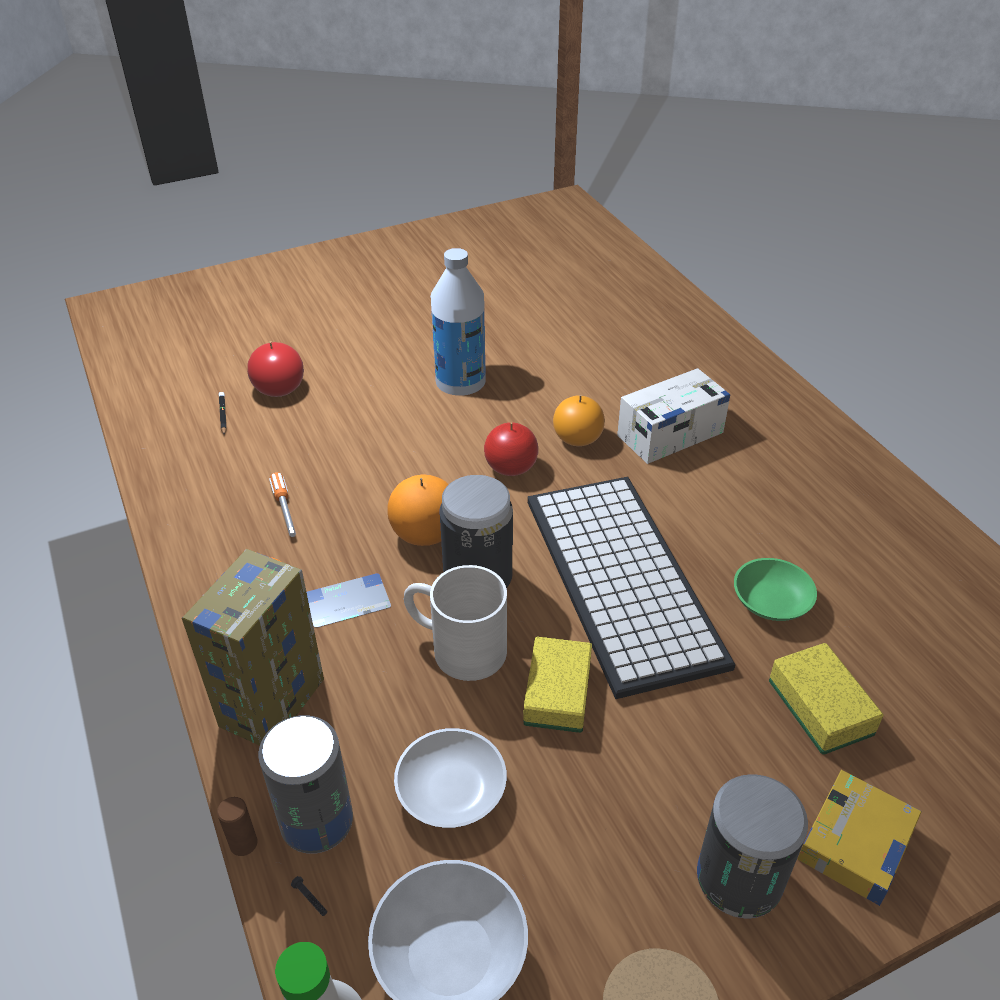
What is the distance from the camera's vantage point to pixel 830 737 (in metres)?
0.94

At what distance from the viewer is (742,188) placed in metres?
3.41

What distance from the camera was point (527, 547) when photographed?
116.5cm

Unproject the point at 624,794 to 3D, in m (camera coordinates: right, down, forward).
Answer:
(0.115, 0.273, 0.931)

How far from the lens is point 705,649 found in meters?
1.03

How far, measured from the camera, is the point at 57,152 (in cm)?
364.4

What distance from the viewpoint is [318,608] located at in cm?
109.7

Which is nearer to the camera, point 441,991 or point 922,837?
point 441,991

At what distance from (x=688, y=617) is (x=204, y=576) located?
54.0 centimetres

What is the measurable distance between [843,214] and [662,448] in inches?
93.19

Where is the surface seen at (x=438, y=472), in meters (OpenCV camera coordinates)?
(-0.077, -0.035, 1.262)

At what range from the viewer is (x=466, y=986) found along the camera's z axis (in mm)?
802

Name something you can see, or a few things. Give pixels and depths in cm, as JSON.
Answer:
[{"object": "box", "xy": [860, 837], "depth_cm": 86.8}, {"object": "screwdriver", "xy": [282, 498], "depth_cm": 121.0}]

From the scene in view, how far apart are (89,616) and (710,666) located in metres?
1.46

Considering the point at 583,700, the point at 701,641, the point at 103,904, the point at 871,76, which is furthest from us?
the point at 871,76

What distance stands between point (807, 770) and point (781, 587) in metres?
0.23

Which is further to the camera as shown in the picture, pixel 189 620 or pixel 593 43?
pixel 593 43

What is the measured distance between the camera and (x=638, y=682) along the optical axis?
1.01m
